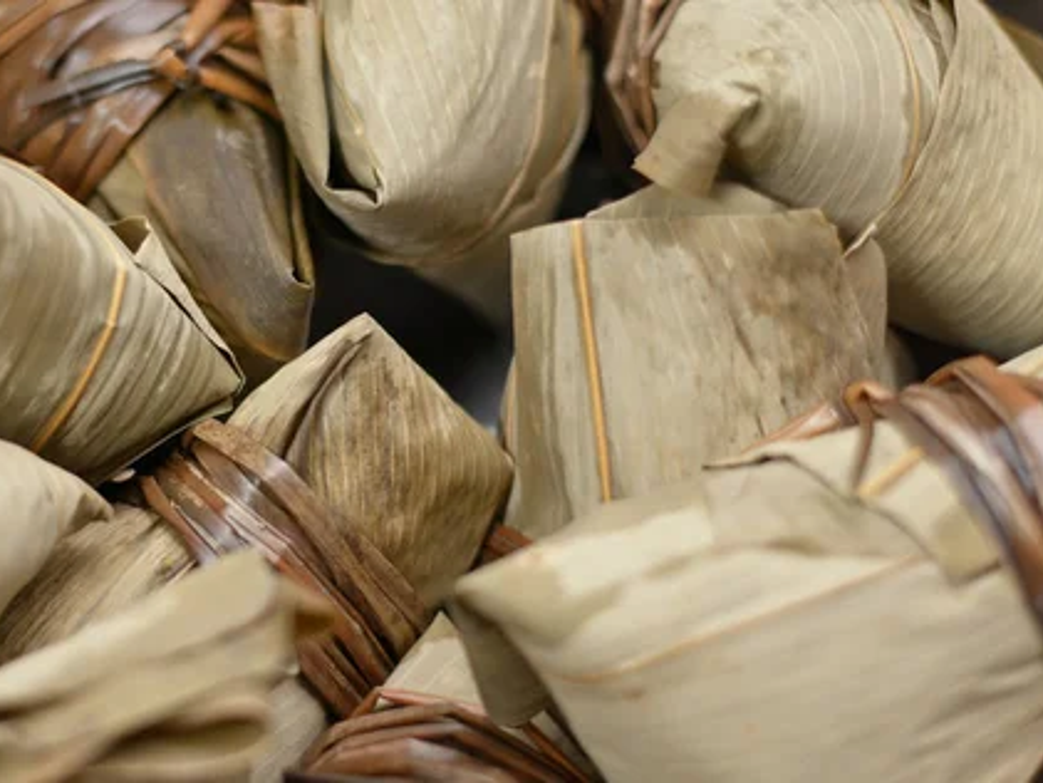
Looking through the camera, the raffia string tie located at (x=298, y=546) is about 29.2 cm away.
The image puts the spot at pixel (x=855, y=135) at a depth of 31.7 cm.
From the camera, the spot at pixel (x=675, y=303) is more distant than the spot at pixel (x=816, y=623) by 6.4 cm.
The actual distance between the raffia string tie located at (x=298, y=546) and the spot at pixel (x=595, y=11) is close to 11.7 cm.
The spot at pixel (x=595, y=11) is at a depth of 35.0 cm.
